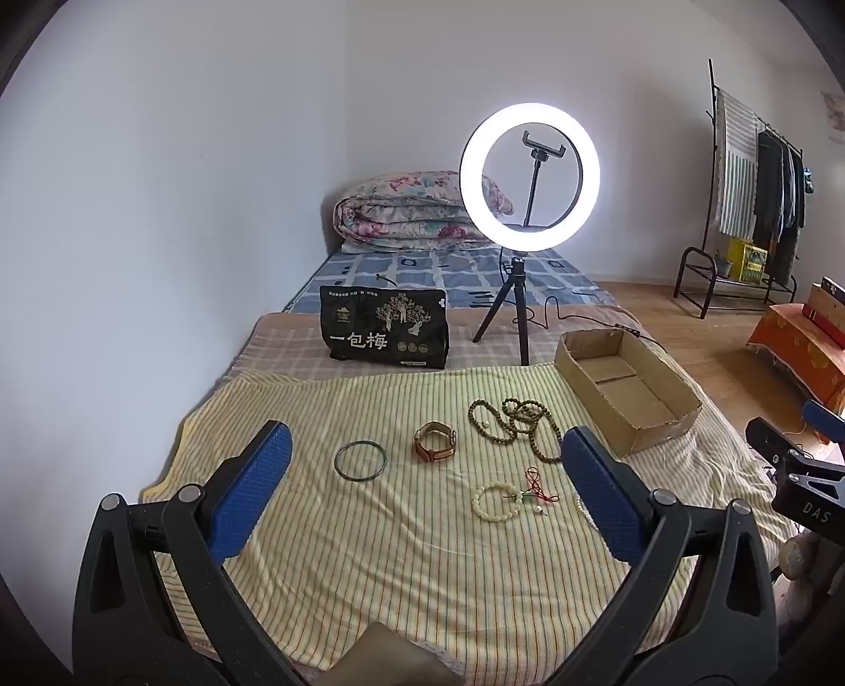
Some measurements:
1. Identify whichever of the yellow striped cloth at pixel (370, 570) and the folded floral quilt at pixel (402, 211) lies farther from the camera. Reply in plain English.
It would be the folded floral quilt.
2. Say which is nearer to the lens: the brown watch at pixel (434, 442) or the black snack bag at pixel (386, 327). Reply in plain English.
Going with the brown watch.
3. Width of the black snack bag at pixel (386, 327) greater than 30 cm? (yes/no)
no
